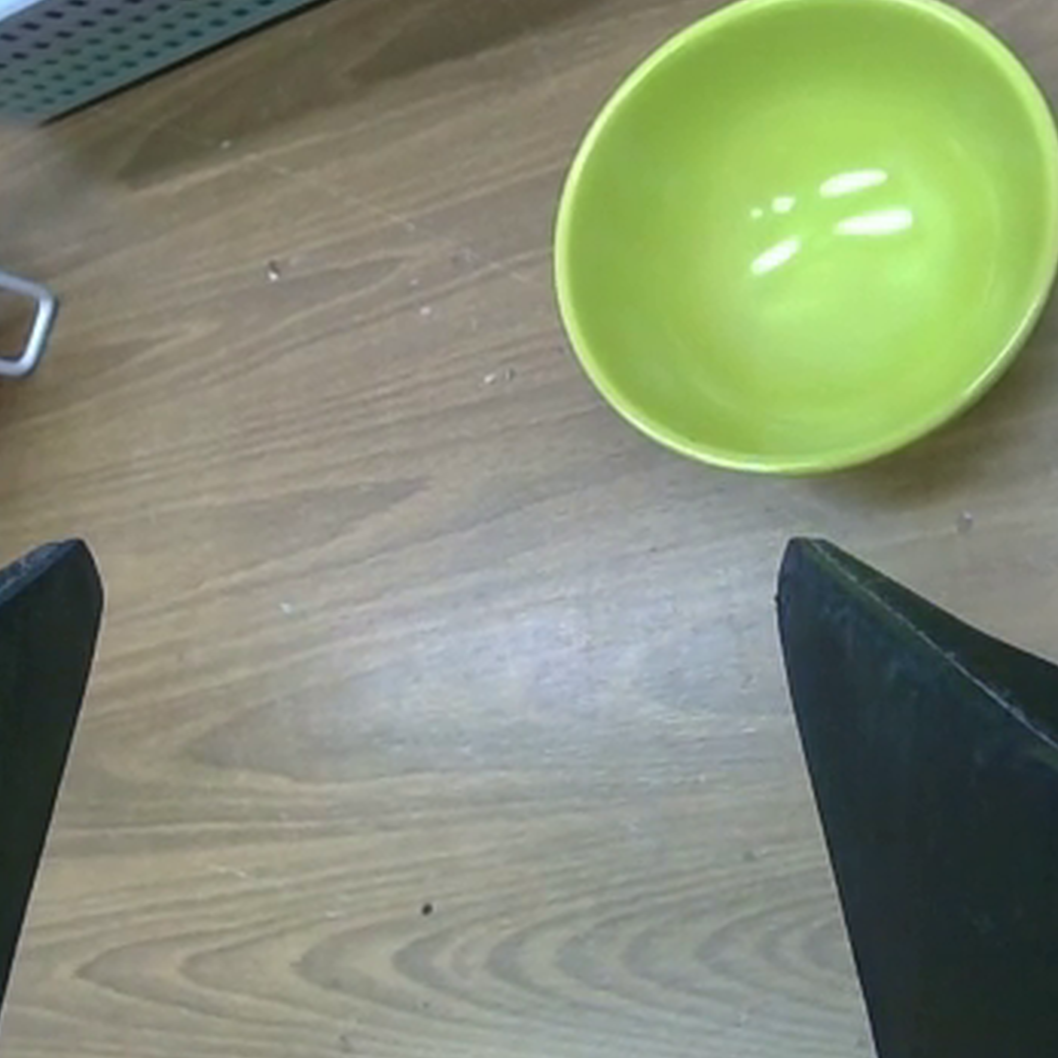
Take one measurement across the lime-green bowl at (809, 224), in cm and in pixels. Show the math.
True span ≈ 11.1 cm
Edge pixels: (576, 357), (1045, 101)
Apparent span = √((1045 - 576)² + (357 - 101)²) = 534 px
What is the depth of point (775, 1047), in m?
0.285
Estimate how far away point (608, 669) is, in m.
0.323
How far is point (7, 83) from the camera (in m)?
0.423
